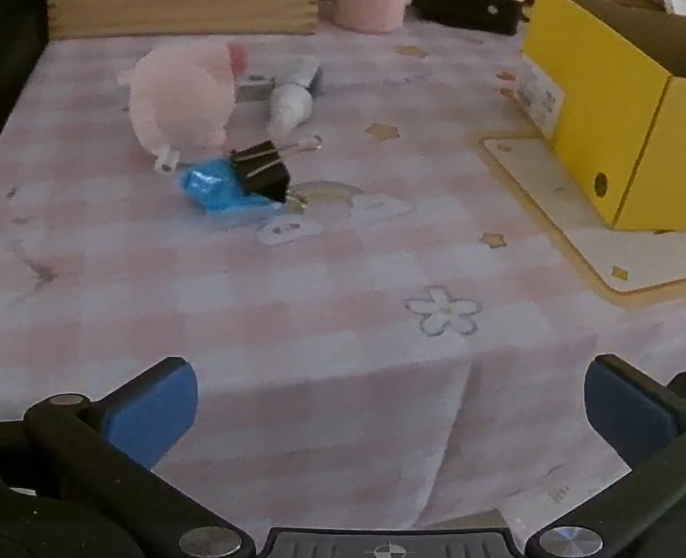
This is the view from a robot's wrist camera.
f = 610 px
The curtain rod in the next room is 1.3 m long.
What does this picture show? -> A robot gripper's two open jaws face a table with a pink and white checked cloth, where a few small objects and a yellow box are sitting.
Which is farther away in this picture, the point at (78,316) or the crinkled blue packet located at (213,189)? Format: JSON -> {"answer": "crinkled blue packet located at (213,189)"}
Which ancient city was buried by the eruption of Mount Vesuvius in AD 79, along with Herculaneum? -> Pompeii
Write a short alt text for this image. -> An open gripper in front of a checked tablecloth with assorted small items on it.
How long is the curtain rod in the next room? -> The curtain rod is 1.3 m long.
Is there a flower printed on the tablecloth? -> Yes, there is a flower printed on the cloth.
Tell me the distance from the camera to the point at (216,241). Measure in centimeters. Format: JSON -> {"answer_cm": 34.4}
